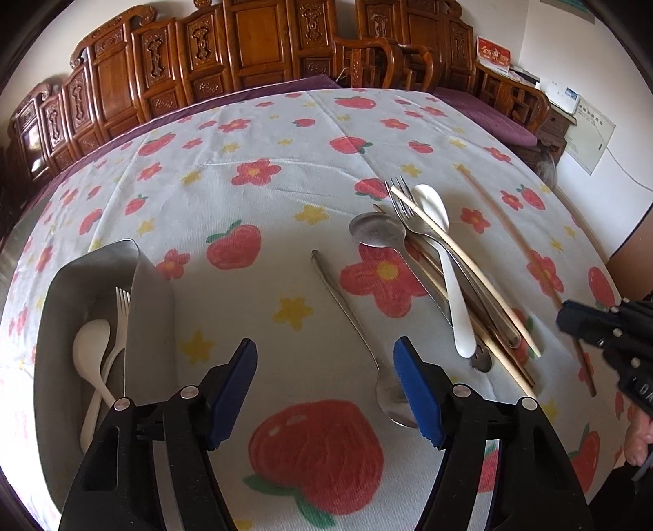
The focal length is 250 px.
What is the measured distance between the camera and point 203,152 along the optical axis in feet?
0.96

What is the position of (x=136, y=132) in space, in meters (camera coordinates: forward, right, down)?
(0.689, -0.795, -0.608)

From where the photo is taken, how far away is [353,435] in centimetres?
12.6

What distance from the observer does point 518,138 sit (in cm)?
64.8

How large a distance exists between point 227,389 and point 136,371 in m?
0.07

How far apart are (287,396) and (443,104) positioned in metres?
0.63

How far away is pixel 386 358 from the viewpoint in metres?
0.15

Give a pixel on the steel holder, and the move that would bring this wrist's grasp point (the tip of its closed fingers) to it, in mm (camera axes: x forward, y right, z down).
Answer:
(151, 311), offset (0, -111, -14)

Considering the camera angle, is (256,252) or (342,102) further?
(342,102)

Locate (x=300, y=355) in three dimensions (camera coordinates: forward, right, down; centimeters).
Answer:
(15.3, -1.6, 4.9)

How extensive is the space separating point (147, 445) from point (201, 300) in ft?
0.42

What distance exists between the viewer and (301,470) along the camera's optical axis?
0.373ft

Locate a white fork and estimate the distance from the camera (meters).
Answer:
[120, 311], 0.151 meters

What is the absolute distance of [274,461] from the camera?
116 mm

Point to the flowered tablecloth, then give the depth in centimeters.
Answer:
(245, 192), 23.8 centimeters

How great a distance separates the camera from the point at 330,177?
0.25m

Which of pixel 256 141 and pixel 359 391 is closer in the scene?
pixel 359 391

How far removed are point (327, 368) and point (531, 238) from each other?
0.852 ft

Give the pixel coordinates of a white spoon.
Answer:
[92,351]

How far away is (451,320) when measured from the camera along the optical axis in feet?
0.54

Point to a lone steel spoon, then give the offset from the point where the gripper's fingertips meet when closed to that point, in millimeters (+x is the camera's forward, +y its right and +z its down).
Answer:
(355, 327), offset (32, 19, -2)
